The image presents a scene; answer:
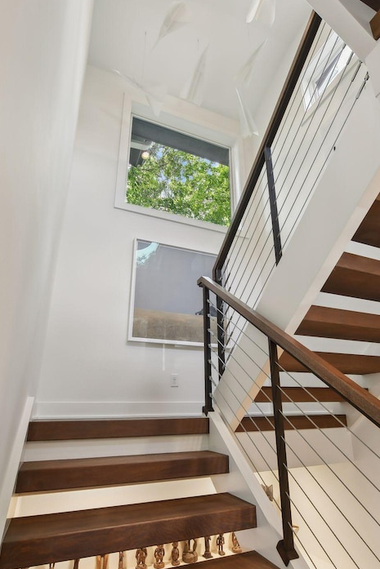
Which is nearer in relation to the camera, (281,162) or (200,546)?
(200,546)

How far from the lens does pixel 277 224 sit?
1937 millimetres

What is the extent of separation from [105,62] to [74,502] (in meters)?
4.16

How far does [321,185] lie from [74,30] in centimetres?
159

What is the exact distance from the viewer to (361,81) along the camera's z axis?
2.63 m

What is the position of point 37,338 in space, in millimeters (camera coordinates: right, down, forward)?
(-884, 320, 2071)

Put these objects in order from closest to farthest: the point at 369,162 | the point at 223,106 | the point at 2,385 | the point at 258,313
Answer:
the point at 2,385
the point at 369,162
the point at 258,313
the point at 223,106

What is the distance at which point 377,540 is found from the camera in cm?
236

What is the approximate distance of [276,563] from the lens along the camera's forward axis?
1297 millimetres

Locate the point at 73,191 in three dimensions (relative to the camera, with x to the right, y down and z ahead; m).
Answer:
(-1.07, -0.85, 3.33)

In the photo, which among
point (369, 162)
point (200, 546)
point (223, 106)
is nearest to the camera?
point (369, 162)

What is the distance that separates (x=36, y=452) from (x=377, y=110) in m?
2.17

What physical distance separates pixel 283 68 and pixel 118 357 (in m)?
3.63

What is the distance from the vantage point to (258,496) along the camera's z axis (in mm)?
1516

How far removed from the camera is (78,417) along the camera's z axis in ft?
8.58

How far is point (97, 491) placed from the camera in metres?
2.46

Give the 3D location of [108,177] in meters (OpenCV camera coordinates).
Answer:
(-0.79, -1.04, 3.55)

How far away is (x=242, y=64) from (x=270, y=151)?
2.53 metres

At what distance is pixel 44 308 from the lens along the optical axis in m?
2.28

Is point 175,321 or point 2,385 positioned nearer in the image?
point 2,385

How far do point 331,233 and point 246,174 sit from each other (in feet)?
9.60

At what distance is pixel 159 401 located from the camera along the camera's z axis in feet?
9.67

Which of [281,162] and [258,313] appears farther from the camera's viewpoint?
[281,162]
